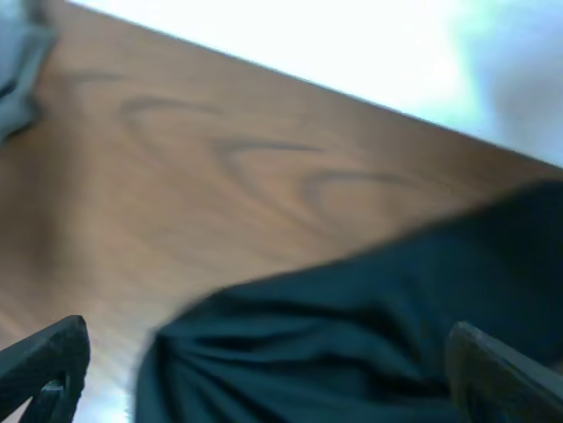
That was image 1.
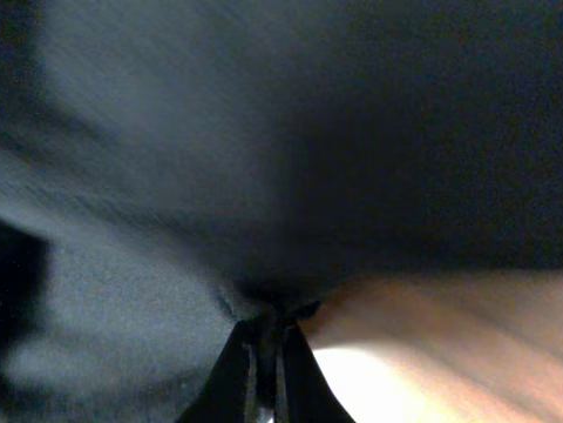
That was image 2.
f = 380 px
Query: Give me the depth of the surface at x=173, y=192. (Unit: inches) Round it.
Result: Approx. 4 in.
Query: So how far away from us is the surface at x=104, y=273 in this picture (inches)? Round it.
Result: Approx. 4 in.
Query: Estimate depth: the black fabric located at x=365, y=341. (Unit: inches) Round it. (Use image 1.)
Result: Approx. 13 in.
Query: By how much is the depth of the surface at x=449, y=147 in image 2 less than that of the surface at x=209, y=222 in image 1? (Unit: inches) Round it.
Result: 11 in.
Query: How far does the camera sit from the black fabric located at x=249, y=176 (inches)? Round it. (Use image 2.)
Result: Approx. 3 in.
